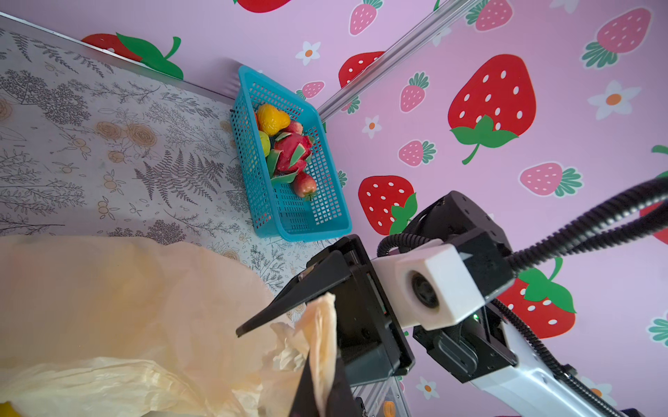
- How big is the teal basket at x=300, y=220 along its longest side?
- Roughly 14.0 inches.
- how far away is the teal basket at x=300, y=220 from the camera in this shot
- Roughly 24.2 inches.
